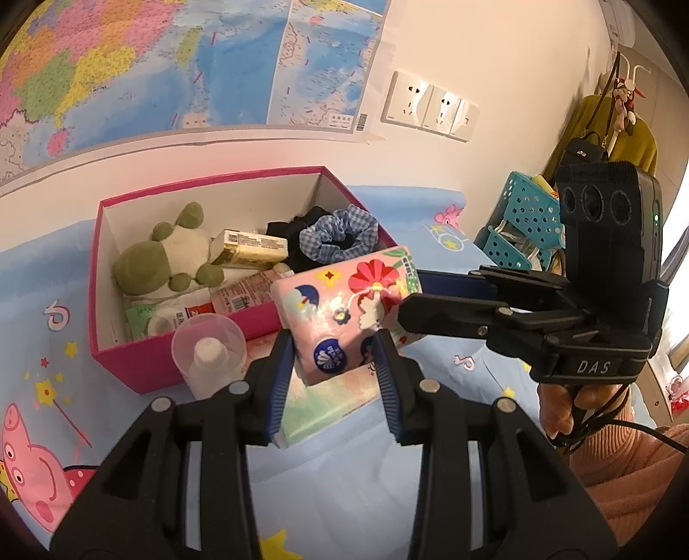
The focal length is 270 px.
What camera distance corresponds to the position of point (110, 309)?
170 mm

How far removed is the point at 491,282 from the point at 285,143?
0.986ft

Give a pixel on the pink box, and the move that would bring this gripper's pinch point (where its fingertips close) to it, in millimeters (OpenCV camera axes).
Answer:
[142, 371], offset (-146, 42, 23)

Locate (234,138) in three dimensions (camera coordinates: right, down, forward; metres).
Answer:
(-0.122, -0.163, 0.281)

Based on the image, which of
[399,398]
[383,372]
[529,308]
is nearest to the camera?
[399,398]

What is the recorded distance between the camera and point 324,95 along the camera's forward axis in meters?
0.29

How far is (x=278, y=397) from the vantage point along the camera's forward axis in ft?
0.27

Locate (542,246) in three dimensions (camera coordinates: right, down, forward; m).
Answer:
(0.657, -0.078, 0.641)

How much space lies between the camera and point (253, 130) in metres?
0.29

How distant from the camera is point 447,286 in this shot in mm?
143

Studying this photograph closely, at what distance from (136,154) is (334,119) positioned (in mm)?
265

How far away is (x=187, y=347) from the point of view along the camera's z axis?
0.405 ft

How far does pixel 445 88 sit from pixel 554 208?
1.745 feet

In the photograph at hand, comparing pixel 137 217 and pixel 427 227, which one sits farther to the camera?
pixel 427 227

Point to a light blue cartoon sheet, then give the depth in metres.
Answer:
(345, 483), 0.171 metres

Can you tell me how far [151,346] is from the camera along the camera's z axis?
140 mm

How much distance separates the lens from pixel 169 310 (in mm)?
214

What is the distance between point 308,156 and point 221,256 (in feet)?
0.65

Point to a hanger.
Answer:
(630, 76)

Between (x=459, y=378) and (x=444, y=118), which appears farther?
(x=444, y=118)
